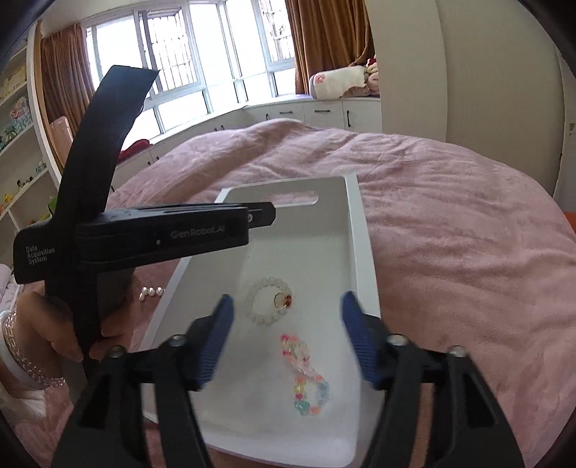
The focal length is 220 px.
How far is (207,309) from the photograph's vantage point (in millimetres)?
223

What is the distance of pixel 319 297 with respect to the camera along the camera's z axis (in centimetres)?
25.6

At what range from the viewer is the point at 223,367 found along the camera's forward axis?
210 millimetres

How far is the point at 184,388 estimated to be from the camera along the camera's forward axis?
0.054m

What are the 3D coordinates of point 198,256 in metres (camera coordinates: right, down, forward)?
(-0.093, 0.018, 0.219)

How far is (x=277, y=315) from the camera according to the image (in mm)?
249

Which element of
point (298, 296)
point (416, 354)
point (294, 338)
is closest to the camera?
point (416, 354)

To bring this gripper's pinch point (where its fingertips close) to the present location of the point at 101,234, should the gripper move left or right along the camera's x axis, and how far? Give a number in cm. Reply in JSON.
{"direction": "left", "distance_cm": 6.9}

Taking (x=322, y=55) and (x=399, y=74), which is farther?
(x=322, y=55)

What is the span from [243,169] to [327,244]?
327mm

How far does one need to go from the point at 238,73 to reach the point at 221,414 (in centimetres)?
323.7

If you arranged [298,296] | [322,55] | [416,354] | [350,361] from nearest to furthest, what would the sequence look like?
[416,354], [350,361], [298,296], [322,55]

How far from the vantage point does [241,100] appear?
2.531 metres

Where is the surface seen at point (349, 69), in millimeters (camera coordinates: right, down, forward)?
(434, -1207, 1183)

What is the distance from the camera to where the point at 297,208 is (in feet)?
1.006

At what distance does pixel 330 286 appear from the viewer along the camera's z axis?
0.867ft

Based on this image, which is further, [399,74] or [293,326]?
[399,74]

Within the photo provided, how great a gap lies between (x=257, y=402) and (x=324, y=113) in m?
1.780

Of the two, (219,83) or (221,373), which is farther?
(219,83)

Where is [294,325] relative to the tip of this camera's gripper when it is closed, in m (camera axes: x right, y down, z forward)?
(0.006, 0.060, 0.106)

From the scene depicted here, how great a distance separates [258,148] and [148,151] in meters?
1.260

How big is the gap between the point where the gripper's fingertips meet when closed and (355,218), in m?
0.109

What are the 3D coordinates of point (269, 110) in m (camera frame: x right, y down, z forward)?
(-0.165, -1.180, 1.776)

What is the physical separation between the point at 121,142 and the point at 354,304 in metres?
0.135

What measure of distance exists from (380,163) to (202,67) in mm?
2677

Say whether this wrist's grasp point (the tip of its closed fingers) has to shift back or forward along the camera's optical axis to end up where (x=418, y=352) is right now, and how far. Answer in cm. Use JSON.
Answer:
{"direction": "back", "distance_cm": 6.4}

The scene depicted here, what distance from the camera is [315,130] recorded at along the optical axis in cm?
78.7
